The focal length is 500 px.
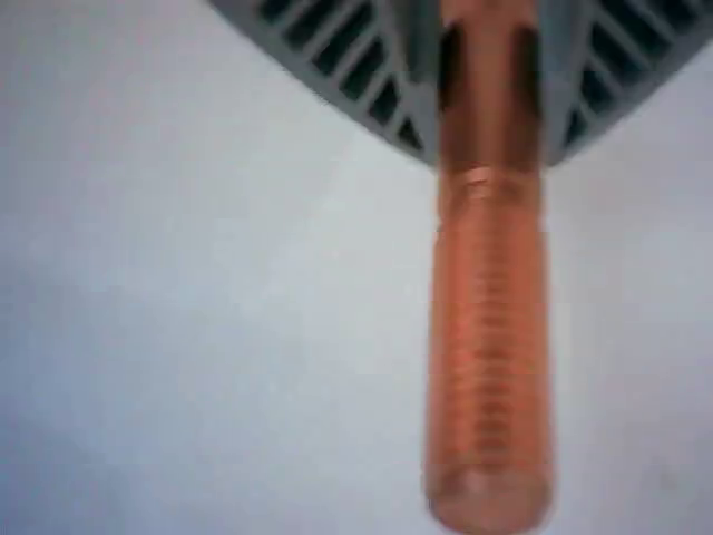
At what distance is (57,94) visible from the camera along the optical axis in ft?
0.492

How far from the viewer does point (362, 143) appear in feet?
0.486

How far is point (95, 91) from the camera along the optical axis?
0.149 meters

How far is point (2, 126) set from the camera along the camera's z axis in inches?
6.07

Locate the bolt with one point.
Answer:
(487, 336)

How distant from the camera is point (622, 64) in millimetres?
68
